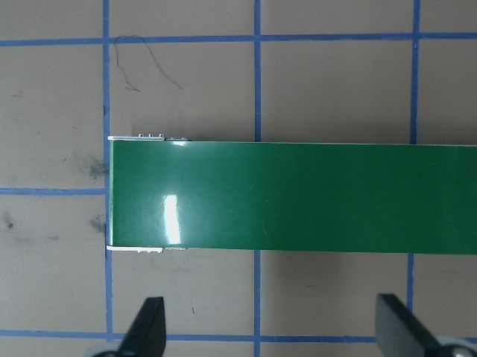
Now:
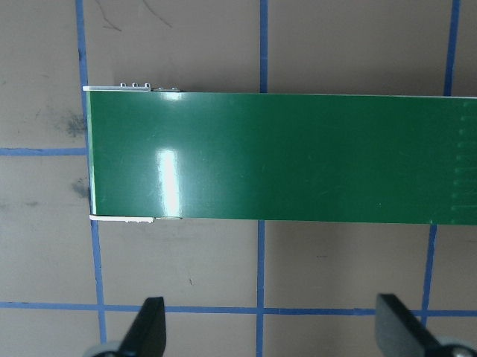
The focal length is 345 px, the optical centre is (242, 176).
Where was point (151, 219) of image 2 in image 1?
[161, 250]
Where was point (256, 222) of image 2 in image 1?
[252, 254]
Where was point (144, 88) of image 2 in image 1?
[159, 137]
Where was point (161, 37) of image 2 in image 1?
[173, 96]
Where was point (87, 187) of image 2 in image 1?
[104, 223]
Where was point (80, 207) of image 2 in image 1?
[96, 241]
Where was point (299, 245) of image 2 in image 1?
[292, 275]
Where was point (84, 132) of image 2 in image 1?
[104, 174]
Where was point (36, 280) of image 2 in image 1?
[51, 309]
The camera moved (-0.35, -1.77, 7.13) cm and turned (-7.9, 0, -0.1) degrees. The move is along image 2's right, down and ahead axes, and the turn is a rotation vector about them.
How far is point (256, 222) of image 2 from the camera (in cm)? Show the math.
Same point in image 1: (252, 254)
Lens distortion: small
Without the rotation = (252, 254) rotated by (7.9, 0, 0.1) degrees = (252, 205)
Shift in y = 205 - 222 = -17 px
Pixels from centre = 205 - 176 = 29 px
Depth = (focal length · move down - pixels from centre · move ahead) / shift = (345 · (-1.77) - 29 · 7.13) / (-17) = (-610.65 - 206.77) / (-17) = -817.42 / (-17) = 48.1 cm
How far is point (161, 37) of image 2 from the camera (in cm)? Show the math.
Same point in image 1: (173, 96)
Lens distortion: small
Without the rotation = (173, 96) rotated by (7.9, 0, 0.1) degrees = (170, 44)
Shift in x = 170 - 161 = 9 px, too small to triangulate
Estimated depth ≈ 45.4 cm
